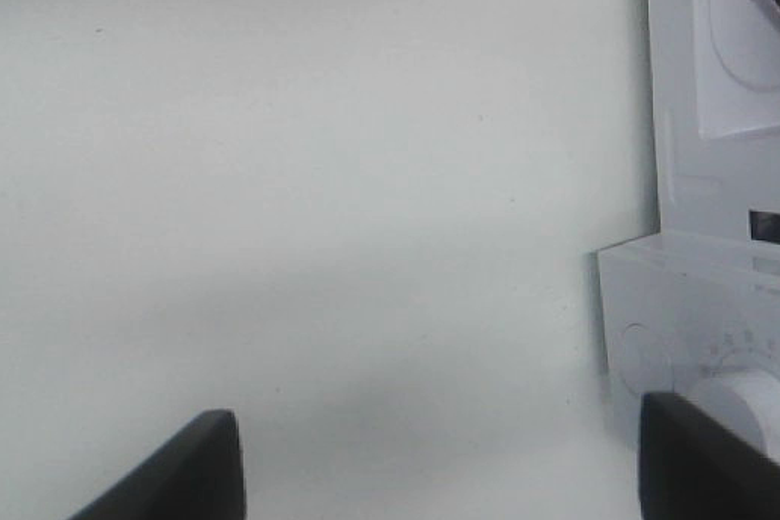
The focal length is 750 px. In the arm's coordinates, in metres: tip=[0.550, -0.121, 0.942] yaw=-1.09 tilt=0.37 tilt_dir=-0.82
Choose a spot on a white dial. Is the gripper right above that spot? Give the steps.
White dial: pixel (749, 417)
Where the gripper would land: (247, 213)
Offset right in the image ≈ 0.139 m
Offset up in the image ≈ -0.052 m
Image right, in the arm's axes = (cos(yaw), sin(yaw)) = (cos(-1.09), sin(-1.09)) = (0.462, -0.887)
Image up, in the arm's axes = (-sin(yaw), cos(yaw)) = (0.887, 0.462)
Move = offset right * image right + offset up * image up = 0.139 * (0.462, -0.887) + (-0.052) * (0.887, 0.462) = (0.018, -0.147) m
Target = tip + move = (0.550, -0.121) + (0.018, -0.147) = (0.568, -0.268) m
Distance to move = sqrt(0.018^2 + (-0.147)^2) = 0.148 m
Lined up (within 0.02 m)? 0.148 >= 0.02, so no
